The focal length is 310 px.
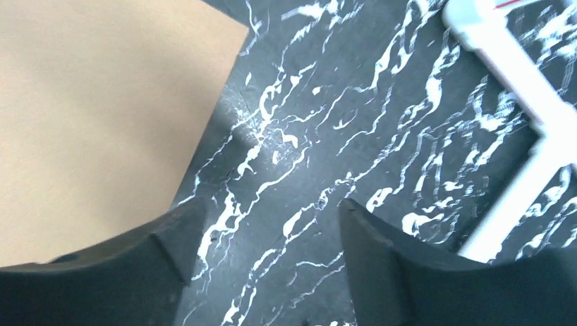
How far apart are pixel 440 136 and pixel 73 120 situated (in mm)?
310

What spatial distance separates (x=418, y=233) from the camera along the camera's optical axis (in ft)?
1.066

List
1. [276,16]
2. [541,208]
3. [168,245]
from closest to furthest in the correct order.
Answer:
[168,245] < [276,16] < [541,208]

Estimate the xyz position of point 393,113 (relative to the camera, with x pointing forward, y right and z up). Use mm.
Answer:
(292, 100, 47)

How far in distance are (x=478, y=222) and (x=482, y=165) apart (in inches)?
2.61

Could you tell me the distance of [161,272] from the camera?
94 millimetres

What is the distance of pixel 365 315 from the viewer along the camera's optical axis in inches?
3.99

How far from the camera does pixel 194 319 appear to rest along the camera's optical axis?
272mm

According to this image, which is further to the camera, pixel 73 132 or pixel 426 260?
pixel 73 132

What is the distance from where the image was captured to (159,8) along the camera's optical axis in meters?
0.170

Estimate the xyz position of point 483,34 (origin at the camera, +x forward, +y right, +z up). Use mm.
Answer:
(271, 173, 114)

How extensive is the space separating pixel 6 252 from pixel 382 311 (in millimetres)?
203

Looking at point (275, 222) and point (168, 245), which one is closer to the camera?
point (168, 245)

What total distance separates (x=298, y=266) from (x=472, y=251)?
18.9 centimetres

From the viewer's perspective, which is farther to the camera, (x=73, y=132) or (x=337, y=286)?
(x=337, y=286)

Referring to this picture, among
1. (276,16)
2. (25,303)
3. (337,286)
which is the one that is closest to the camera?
(25,303)

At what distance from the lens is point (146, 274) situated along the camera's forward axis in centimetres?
8.3

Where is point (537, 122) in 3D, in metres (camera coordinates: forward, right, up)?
(0.326, 0.266, 0.043)

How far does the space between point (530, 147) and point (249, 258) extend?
0.335m

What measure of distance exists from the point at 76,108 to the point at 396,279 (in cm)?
18.1

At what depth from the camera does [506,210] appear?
1.051 ft

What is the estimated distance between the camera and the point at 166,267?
9.7cm

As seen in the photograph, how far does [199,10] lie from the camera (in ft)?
0.577
